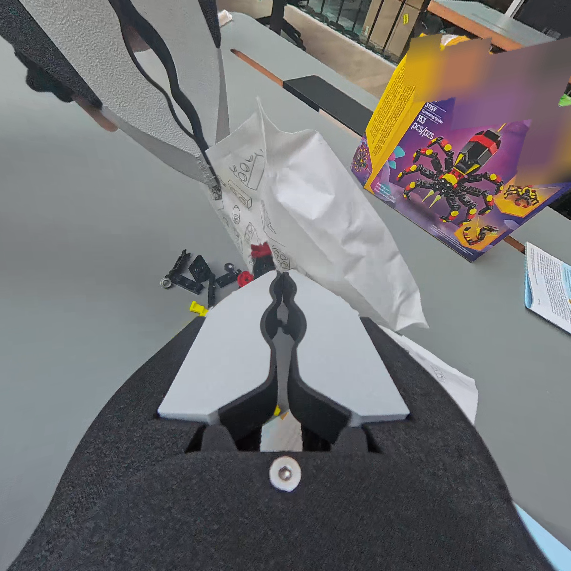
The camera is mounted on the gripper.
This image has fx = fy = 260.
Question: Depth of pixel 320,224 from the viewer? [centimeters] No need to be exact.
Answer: I'd say 10cm.

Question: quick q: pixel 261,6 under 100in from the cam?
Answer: No

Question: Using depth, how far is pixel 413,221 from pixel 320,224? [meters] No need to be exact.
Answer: Looks like 0.26m.

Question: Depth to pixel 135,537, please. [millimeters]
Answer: I'd say 40mm.

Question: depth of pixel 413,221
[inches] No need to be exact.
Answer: Somewhere near 13in.

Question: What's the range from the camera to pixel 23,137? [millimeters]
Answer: It's 250mm away.

